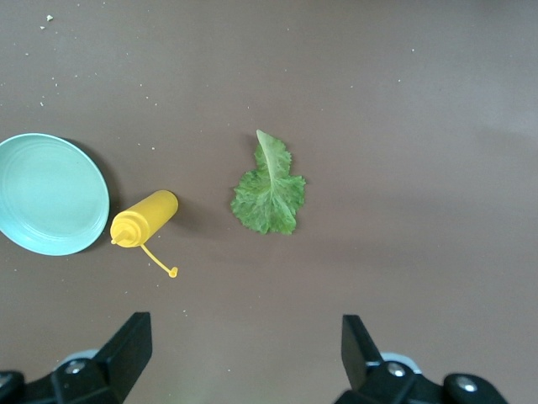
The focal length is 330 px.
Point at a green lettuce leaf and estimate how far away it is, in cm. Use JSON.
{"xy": [270, 195], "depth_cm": 51.5}
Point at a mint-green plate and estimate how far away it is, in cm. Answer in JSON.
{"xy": [55, 202], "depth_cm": 53.2}
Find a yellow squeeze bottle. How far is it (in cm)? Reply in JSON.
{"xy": [137, 223], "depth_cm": 39.5}
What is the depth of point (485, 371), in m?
0.63
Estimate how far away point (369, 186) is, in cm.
53.2
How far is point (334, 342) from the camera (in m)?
0.61
